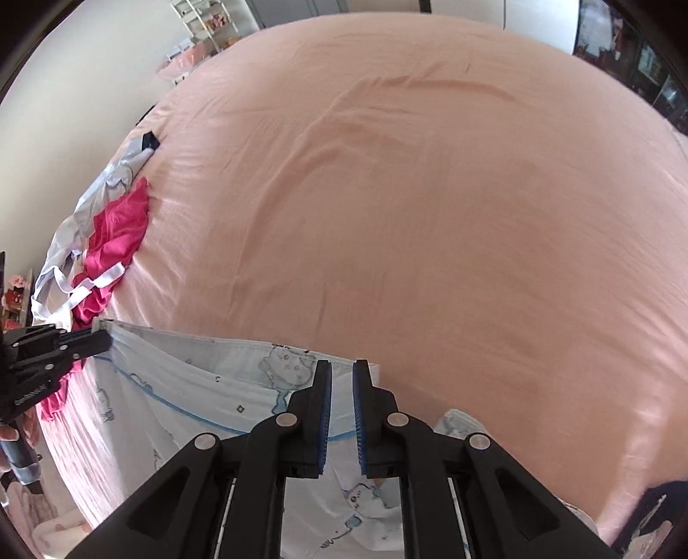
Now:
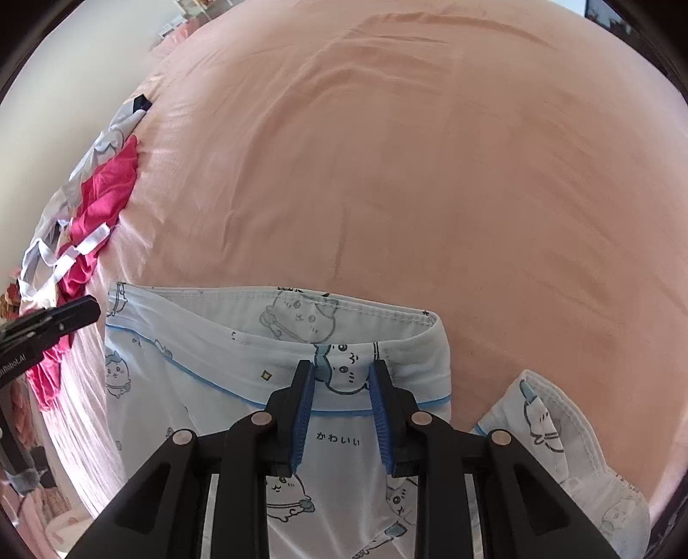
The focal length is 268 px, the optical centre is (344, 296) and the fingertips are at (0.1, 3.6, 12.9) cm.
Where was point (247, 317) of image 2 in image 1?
[248, 363]
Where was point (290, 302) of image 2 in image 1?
[281, 355]
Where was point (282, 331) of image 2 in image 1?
[274, 376]
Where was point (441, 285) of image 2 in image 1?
[393, 347]
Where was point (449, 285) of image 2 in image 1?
[399, 348]
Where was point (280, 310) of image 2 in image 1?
[274, 360]
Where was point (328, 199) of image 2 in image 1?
[313, 276]
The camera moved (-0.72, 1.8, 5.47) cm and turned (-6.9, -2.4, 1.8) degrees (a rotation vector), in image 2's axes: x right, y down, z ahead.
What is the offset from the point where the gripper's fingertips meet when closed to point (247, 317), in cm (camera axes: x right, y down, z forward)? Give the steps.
Same point in image 1: (248, 363)
Lens distortion: too large to triangulate
Depth ~ 13.8 cm
Right of the camera ~ -5.3 cm
Down from the camera ~ 1.1 cm
Offset = (right, down, depth) - fingertips = (-5.3, 1.1, 13.8) - (0.1, 3.6, 12.9) = (-5.4, -2.5, 0.9) cm
Between the fingers? no
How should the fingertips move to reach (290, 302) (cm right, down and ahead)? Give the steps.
Same point in image 1: (281, 355)
Lens distortion: too large to triangulate
Depth ~ 13.2 cm
Right of the camera = (x - centre x) * depth / focal length = (290 - 344) * 13.2 / 268 = -2.7 cm
Down from the camera = (y - centre y) * depth / focal length = (302 - 296) * 13.2 / 268 = 0.3 cm
Offset = (right, down, depth) - fingertips = (-2.7, 0.3, 13.2) - (0.1, 3.6, 12.9) = (-2.8, -3.3, 0.3) cm
Between the fingers? no
